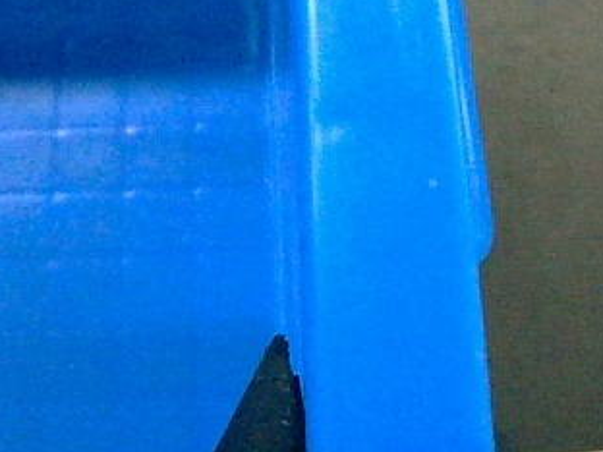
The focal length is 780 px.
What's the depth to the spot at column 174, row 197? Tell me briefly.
The range from the camera to the spot at column 174, row 197 is 23.3 cm.
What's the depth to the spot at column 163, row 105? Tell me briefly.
The range from the camera to the spot at column 163, row 105 is 24.0 cm.
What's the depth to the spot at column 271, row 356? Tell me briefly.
The range from the camera to the spot at column 271, row 356 is 8.1 cm.
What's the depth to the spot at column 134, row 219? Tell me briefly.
The range from the camera to the spot at column 134, row 219 is 23.0 cm.
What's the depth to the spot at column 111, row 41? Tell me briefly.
The range from the camera to the spot at column 111, row 41 is 24.6 cm.
